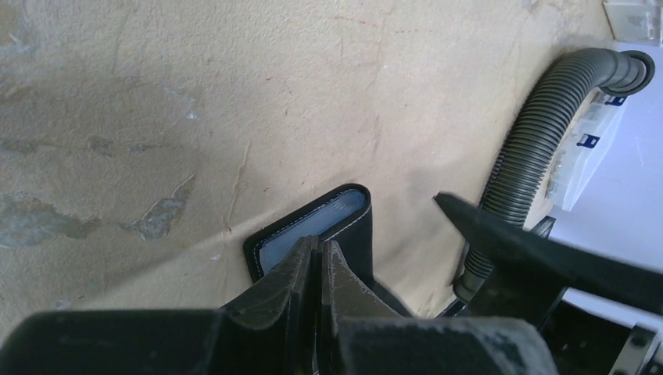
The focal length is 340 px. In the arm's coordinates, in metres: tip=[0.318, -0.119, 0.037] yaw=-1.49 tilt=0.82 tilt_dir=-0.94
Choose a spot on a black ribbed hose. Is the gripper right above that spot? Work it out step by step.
Black ribbed hose: pixel (593, 68)
Going straight down, the gripper lands at: (279, 218)
Error right in the picture ≈ 0.379 m
Error up in the picture ≈ 0.052 m
Picture right, in the arm's axes = (cos(yaw), sin(yaw)) = (cos(-1.49), sin(-1.49)) = (0.081, -0.997)
Picture up, in the arm's axes = (-sin(yaw), cos(yaw)) = (0.997, 0.081)
Move = error right * picture right + error up * picture up = 0.379 * (0.081, -0.997) + 0.052 * (0.997, 0.081) = (0.083, -0.374) m
Target = tip + move = (0.318, -0.119) + (0.083, -0.374) = (0.401, -0.493) m
Distance to move = sqrt(0.083^2 + (-0.374)^2) = 0.383 m
Lined up (within 0.02 m)? 0.383 >= 0.02, so no
